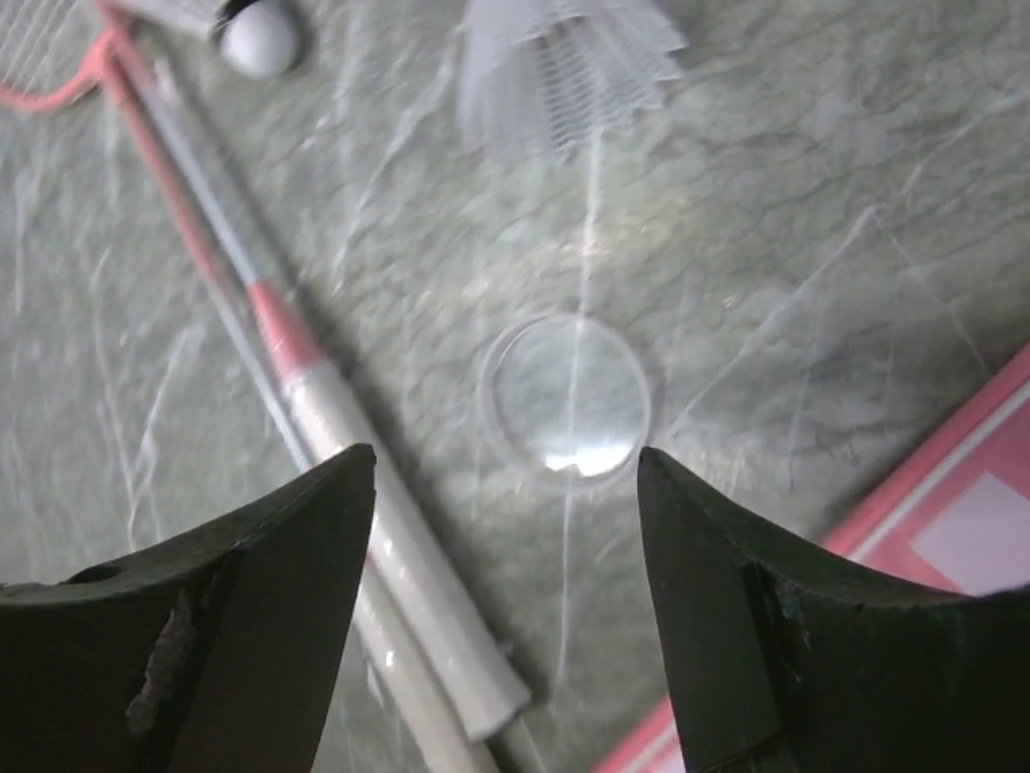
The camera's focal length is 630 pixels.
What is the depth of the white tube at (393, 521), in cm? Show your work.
Real size ≈ 16.1 cm
Edge pixels: (309, 368), (504, 723)
Size in the image = sqrt((504 - 309)^2 + (723 - 368)^2) = 405 px
Depth = focal length * real size / size in the image = 630 * 16.1 / 405 = 25.0 cm
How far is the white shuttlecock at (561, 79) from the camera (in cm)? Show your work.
Real size ≈ 6.4 cm
Edge pixels: (462, 79), (670, 79)
Size in the image = 670 - 462 = 208 px
Depth = focal length * real size / size in the image = 630 * 6.4 / 208 = 19.4 cm
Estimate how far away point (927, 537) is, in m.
0.162
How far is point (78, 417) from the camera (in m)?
0.380
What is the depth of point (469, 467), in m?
0.257
